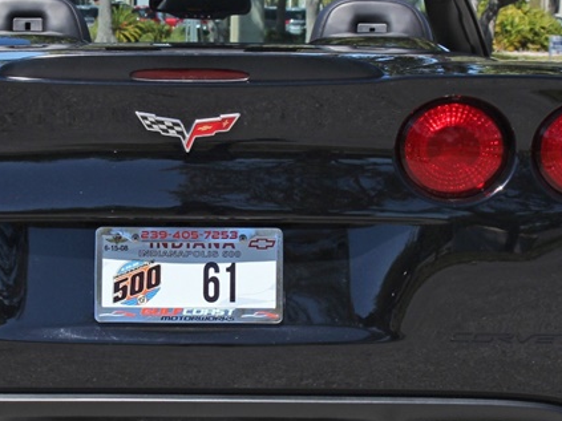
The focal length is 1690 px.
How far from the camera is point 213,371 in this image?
341cm

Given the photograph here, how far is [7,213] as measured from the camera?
11.1ft

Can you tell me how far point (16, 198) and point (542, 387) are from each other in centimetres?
114

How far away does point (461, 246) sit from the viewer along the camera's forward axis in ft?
11.3

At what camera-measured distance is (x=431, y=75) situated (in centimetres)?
352

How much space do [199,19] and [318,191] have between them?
7.86 feet

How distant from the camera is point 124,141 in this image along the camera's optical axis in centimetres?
341

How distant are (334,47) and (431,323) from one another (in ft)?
3.61

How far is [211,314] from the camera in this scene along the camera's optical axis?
3.40 meters

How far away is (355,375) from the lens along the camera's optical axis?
3.42 metres

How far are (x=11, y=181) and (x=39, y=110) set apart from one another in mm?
155

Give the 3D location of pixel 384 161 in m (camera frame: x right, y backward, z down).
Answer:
(0.21, -3.46, -0.10)

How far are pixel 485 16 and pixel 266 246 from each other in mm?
37694

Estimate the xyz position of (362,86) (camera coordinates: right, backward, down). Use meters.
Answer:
(0.17, -3.48, -0.25)

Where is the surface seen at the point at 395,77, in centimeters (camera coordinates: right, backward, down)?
(24, -350, -27)

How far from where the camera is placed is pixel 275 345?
3.39 metres

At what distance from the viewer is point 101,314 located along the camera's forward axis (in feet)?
11.1

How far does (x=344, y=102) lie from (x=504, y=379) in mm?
651
